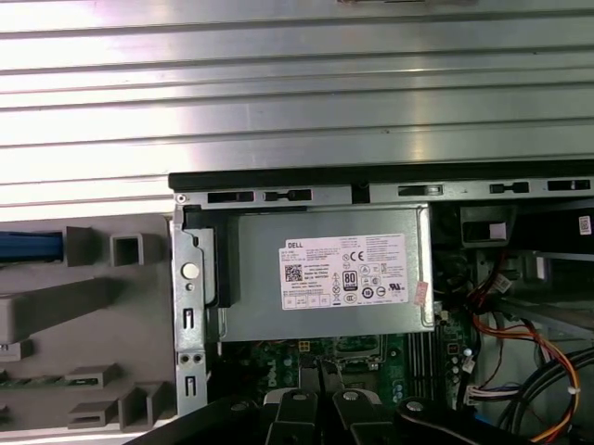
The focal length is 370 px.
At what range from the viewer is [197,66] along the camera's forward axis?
1.263 ft

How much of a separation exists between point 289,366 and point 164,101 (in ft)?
0.981

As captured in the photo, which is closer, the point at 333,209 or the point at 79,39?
the point at 333,209

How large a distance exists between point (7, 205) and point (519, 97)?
1.808 ft

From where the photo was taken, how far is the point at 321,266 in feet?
0.731

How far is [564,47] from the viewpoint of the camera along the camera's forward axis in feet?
1.288

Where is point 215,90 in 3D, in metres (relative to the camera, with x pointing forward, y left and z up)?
(0.385, 0.086, 0.143)

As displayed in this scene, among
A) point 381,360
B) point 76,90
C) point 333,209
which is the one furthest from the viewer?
point 76,90

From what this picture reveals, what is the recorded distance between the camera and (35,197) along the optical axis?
377 mm

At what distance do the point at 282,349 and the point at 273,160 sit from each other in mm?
190

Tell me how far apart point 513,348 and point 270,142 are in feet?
1.042

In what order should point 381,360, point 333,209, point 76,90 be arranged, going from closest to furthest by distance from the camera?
point 333,209, point 381,360, point 76,90

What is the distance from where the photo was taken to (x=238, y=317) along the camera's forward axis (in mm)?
220

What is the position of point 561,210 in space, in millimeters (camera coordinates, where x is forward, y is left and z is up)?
(261, -190, 11)

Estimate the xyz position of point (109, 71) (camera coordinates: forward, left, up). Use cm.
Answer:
(38.3, 19.8, 16.3)

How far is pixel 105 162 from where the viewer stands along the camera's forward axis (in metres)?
0.380

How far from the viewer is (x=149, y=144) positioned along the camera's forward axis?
15.01 inches

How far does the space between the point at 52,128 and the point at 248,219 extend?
293 millimetres

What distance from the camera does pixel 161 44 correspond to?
38.4cm

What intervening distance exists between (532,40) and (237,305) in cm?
42.0

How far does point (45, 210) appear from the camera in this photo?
376 millimetres

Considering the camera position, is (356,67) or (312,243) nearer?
(312,243)

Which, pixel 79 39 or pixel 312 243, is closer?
pixel 312 243
